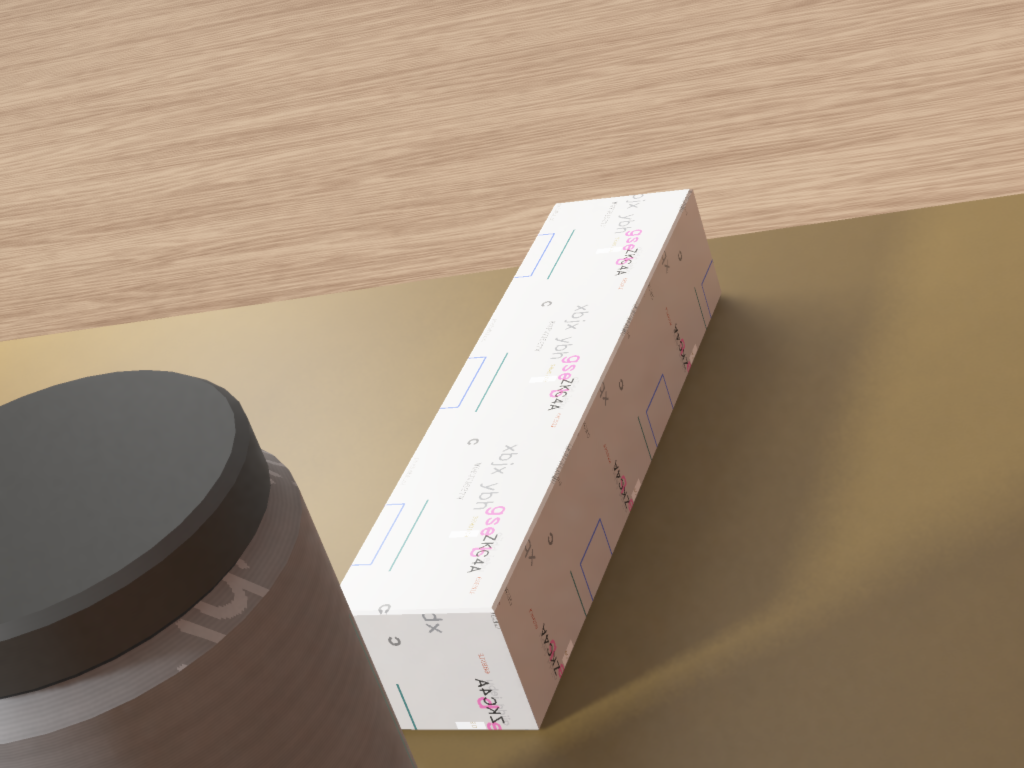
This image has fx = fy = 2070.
camera-to-box @ <534, 466> distance: 21.1 inches
camera-to-pixel <692, 409> distance: 24.0 inches
camera-to-pixel <318, 604> distance: 15.0 inches
camera-to-pixel <681, 618> distance: 20.9 inches
camera-to-pixel <483, 357> distance: 23.3 inches
camera-to-pixel <636, 11> distance: 104.0 inches
